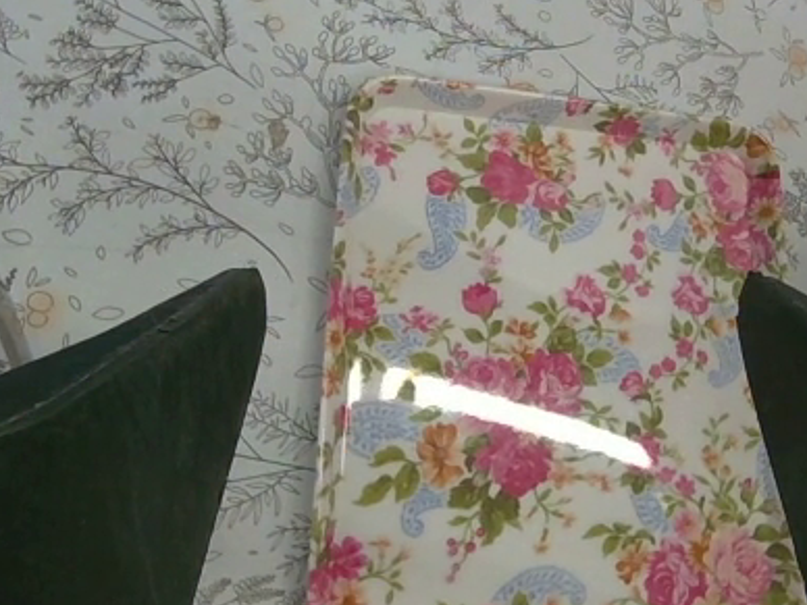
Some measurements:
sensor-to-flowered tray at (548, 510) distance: 34.1 centimeters
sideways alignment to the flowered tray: Right by 1.7 centimeters
